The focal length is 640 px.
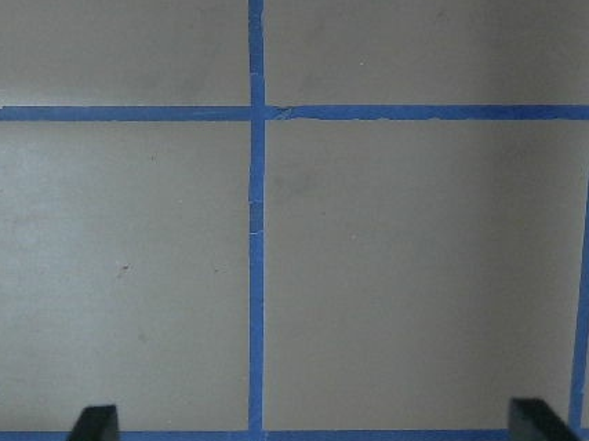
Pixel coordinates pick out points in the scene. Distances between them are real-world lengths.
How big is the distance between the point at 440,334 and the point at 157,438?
0.22 m

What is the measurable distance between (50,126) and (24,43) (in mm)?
58

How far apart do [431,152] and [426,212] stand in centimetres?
4.3

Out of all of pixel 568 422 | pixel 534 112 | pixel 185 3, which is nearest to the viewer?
pixel 185 3

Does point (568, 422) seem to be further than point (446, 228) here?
Yes

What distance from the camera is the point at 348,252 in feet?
1.52

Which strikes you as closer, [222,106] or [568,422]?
[222,106]

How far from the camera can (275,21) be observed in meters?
0.43

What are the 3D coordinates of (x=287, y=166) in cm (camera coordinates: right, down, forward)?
(-0.5, -3.8, 44.8)

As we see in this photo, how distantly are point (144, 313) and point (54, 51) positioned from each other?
7.64 inches

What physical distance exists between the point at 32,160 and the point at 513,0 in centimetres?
34.8

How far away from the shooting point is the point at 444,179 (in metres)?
0.46

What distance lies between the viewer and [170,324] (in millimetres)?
467

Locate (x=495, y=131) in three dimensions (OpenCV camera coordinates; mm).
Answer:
(140, -62, 452)

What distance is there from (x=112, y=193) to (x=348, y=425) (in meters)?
0.24

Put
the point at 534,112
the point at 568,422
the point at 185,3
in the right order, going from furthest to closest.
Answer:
the point at 568,422, the point at 534,112, the point at 185,3

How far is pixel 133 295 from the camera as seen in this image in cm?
46.1

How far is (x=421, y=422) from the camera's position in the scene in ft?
1.62

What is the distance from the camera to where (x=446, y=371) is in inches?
19.14

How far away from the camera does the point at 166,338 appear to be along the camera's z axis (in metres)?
0.47

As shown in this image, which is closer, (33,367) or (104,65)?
(104,65)

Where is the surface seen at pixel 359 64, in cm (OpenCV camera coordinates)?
(4.4, -10.7, 43.7)

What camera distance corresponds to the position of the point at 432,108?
1.461 ft
